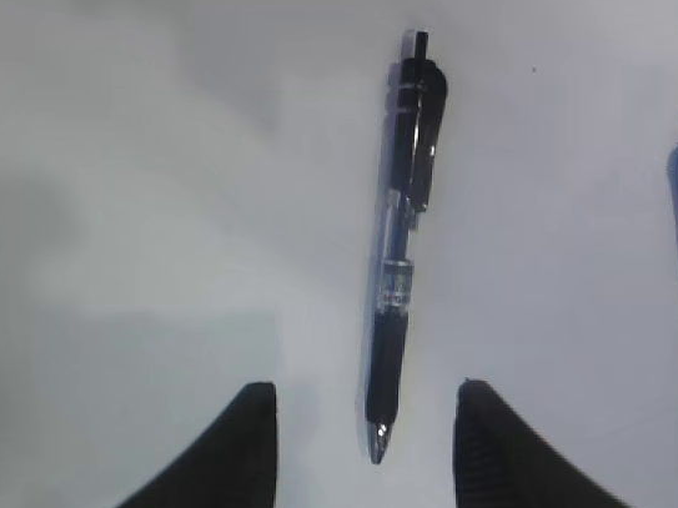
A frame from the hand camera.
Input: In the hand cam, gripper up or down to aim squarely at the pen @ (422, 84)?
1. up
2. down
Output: 1. up
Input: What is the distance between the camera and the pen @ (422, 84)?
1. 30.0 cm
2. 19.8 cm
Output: 2. 19.8 cm
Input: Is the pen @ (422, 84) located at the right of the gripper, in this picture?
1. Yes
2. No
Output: 1. Yes
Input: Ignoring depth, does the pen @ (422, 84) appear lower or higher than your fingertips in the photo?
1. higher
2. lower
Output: 1. higher
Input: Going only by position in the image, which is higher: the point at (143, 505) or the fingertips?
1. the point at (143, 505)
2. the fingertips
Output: 2. the fingertips
